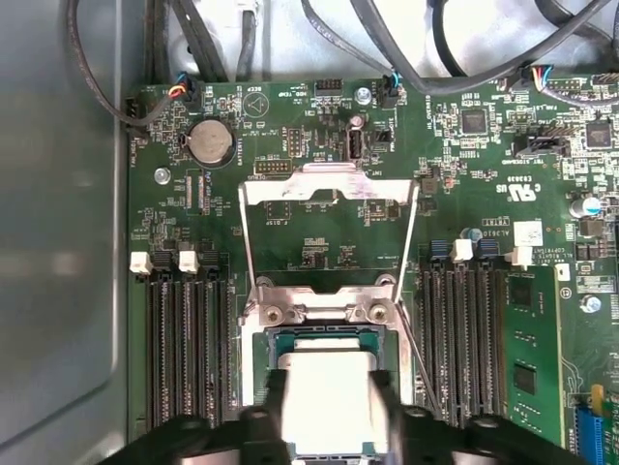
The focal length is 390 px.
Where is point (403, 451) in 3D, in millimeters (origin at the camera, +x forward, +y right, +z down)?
(91, 23, 51)

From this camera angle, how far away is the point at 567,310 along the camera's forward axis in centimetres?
17.3

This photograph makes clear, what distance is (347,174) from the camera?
0.414 ft

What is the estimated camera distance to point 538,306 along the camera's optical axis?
14.7 centimetres

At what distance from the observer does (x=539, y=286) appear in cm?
14.7

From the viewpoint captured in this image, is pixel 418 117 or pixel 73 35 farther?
pixel 418 117

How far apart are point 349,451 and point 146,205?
14.0 cm

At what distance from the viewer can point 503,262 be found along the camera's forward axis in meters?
0.164

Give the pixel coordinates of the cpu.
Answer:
[329, 397]

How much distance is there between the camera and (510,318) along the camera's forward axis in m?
0.162

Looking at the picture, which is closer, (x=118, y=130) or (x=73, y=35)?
(x=73, y=35)

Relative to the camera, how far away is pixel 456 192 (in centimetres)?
17.7

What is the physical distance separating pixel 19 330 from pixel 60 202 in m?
0.045

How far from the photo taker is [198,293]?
6.75 inches

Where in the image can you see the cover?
(329,185)

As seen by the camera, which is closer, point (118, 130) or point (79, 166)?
point (79, 166)

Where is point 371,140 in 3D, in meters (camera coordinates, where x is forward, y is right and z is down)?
(0.176, 0.030, -0.044)

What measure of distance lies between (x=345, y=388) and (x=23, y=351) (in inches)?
4.51

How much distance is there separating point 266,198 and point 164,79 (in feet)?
0.358
